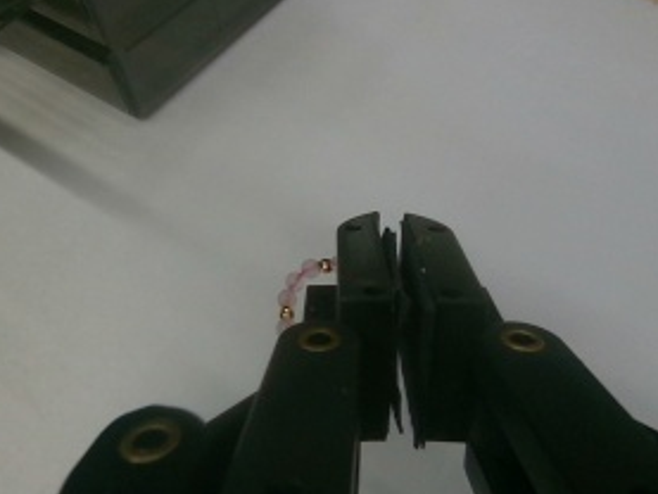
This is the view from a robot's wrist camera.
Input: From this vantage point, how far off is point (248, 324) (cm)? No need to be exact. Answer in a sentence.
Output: Point (248, 324) is at a depth of 18 centimetres.
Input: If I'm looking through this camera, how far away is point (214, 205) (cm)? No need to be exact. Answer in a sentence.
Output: Looking through the camera, point (214, 205) is about 21 centimetres away.
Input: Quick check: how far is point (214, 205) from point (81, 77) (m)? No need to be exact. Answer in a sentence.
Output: The 3D distance between point (214, 205) and point (81, 77) comes to 0.09 metres.
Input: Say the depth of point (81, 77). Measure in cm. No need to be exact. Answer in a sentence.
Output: Point (81, 77) is at a depth of 23 centimetres.
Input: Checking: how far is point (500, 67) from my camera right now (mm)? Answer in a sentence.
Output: From the lens, point (500, 67) is about 247 millimetres away.
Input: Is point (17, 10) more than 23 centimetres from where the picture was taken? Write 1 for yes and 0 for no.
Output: 0
